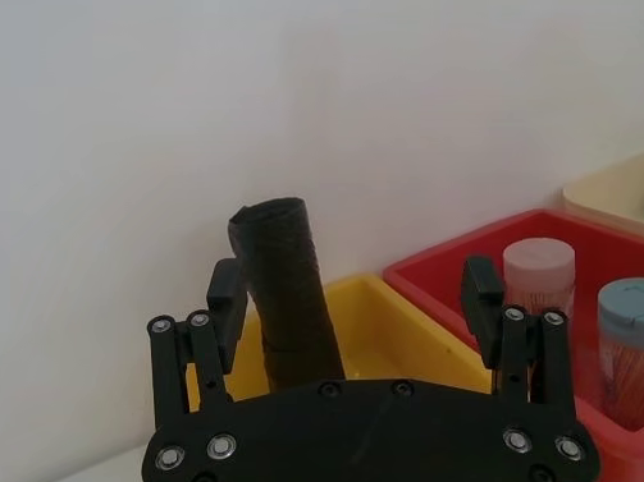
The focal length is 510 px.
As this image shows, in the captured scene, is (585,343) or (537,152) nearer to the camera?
(585,343)

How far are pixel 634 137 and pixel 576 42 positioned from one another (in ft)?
0.467

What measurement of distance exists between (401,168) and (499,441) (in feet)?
1.071

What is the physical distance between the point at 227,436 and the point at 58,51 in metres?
0.271

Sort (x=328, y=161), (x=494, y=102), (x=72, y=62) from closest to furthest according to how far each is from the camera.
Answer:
(x=72, y=62), (x=328, y=161), (x=494, y=102)

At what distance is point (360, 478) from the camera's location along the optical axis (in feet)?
0.321

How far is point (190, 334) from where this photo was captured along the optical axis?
0.501ft

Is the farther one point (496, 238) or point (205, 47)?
point (496, 238)

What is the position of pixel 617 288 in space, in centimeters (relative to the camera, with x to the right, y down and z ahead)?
(18.5, 2.9, 30.7)

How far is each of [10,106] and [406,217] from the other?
11.37 inches

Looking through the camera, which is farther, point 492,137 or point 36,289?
point 492,137

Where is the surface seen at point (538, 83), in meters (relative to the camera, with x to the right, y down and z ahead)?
(0.201, -0.146, 0.456)

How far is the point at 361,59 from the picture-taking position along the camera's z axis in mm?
375

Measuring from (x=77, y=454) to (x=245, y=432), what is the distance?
325mm

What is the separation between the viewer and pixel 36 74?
28.9 cm

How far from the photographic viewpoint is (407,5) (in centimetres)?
38.0

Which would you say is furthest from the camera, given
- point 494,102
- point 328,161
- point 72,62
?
point 494,102

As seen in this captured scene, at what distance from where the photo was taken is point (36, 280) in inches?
12.50

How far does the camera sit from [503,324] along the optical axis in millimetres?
149

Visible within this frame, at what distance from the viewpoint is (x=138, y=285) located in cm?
34.6

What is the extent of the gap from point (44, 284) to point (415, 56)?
31.2 centimetres

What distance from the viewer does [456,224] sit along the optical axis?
45.0 cm

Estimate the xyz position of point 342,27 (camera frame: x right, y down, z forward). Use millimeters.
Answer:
(15, -155, 362)
